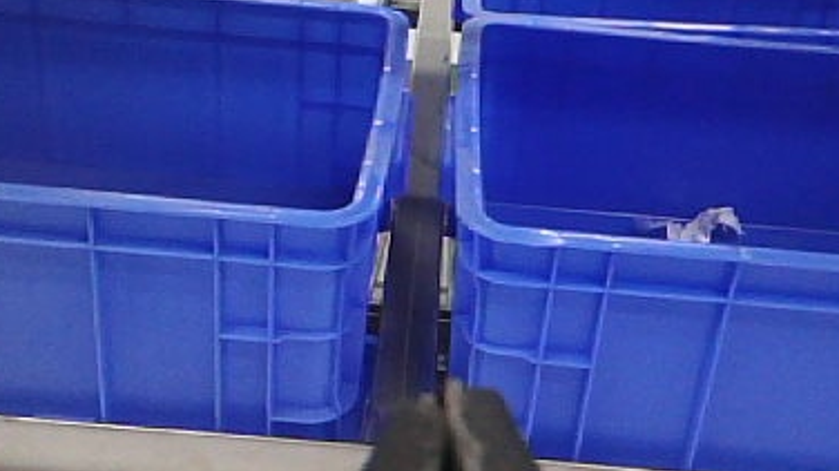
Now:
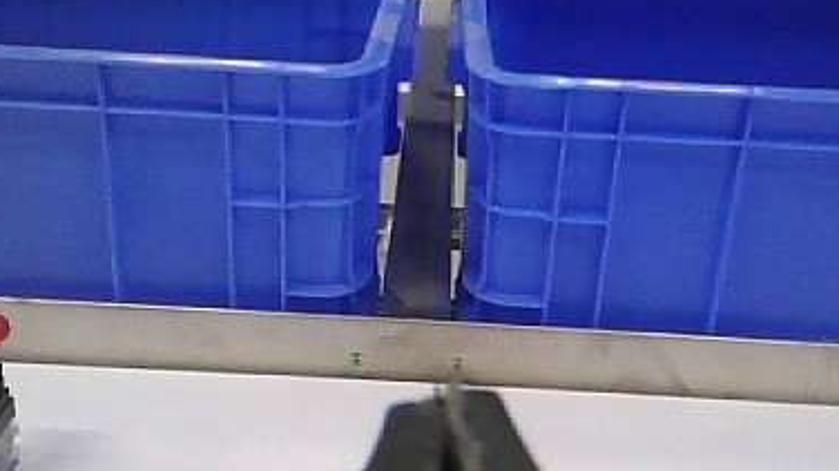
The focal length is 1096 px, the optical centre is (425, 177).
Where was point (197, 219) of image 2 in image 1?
[185, 347]
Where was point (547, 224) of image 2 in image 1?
[532, 365]
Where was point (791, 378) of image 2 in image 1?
out of view
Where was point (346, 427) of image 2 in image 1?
out of view
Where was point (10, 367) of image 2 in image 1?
out of view
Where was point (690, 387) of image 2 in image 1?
out of view
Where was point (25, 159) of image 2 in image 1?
[14, 287]
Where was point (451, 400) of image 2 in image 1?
on the gripper
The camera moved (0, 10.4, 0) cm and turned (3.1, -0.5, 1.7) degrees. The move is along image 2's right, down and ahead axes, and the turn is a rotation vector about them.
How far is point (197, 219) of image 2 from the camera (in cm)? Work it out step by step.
Same point in image 1: (185, 347)
Lens distortion: small
With the camera's turn undone = (185, 347) rotated by (-3.1, 0.5, -1.7) degrees = (199, 415)
Parallax in y = 415 − 219 = 196 px
Pixels from centre = 415 − 177 = 238 px
Depth = (focal length × move down − pixels from centre × move ahead) ÷ parallax = (1096 × 10.4 − 238 × 0) ÷ 196 = (11398.4 − 0) ÷ 196 = 11398.4 ÷ 196 = 58.2 cm
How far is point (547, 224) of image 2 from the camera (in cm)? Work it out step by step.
Same point in image 1: (532, 365)
Lens distortion: small
With the camera's turn undone = (532, 365) rotated by (-3.1, 0.5, -1.7) degrees = (549, 423)
Parallax in y = 423 − 224 = 199 px
Pixels from centre = 423 − 177 = 246 px
Depth = (focal length × move down − pixels from centre × move ahead) ÷ parallax = (1096 × 10.4 − 246 × 0) ÷ 199 = (11398.4 − 0) ÷ 199 = 11398.4 ÷ 199 = 57.3 cm
